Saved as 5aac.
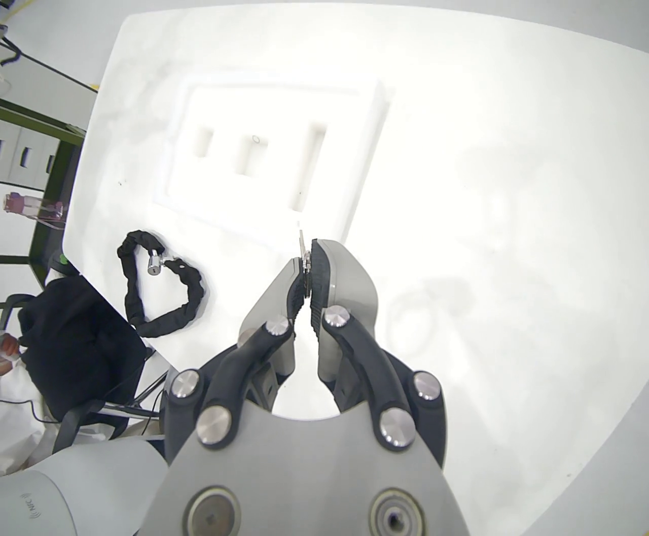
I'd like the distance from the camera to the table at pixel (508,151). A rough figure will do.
0.22 m
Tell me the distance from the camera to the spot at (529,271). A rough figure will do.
0.22 m
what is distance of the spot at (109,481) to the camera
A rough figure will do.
0.35 m
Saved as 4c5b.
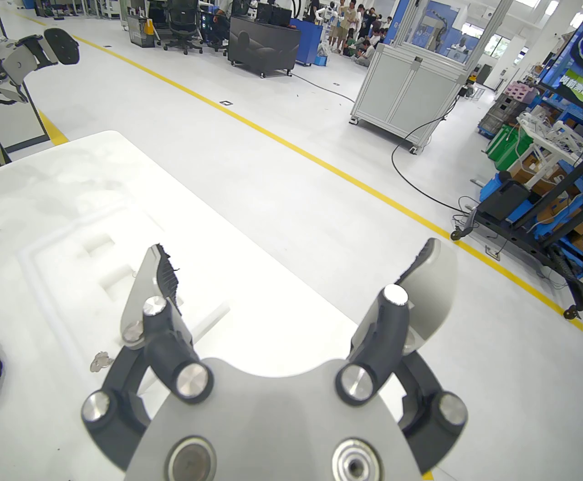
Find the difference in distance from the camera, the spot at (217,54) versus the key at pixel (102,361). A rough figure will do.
3.73 m
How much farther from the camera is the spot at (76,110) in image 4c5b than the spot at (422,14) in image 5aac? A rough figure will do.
1.60 m
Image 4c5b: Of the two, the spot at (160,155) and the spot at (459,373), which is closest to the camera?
The spot at (459,373)
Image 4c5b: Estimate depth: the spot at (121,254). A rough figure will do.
0.37 m
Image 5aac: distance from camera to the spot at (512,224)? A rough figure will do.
0.22 m
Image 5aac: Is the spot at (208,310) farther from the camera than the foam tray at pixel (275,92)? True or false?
True
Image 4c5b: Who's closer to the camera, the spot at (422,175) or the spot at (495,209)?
The spot at (495,209)
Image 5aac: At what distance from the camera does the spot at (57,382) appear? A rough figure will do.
0.51 m
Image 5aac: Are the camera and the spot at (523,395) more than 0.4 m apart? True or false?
False
